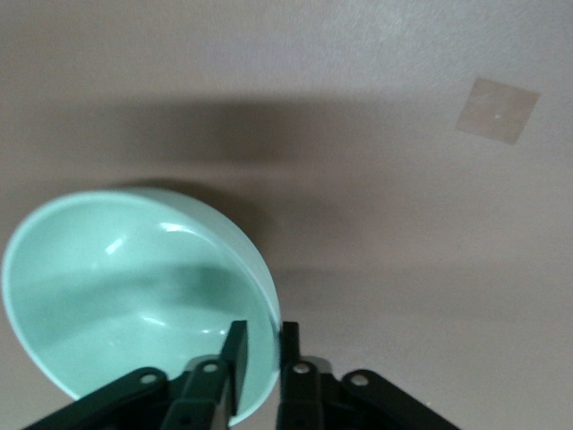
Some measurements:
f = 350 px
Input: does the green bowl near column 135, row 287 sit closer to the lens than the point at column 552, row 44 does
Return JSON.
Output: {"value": false}
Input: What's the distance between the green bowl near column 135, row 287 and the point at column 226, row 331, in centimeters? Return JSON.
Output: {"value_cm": 5.9}
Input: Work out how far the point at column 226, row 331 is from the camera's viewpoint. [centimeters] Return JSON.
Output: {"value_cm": 20.9}
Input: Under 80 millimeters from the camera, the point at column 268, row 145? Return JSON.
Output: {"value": false}
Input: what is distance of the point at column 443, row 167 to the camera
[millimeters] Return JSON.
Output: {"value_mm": 172}
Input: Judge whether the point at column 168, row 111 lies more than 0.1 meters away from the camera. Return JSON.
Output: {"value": true}
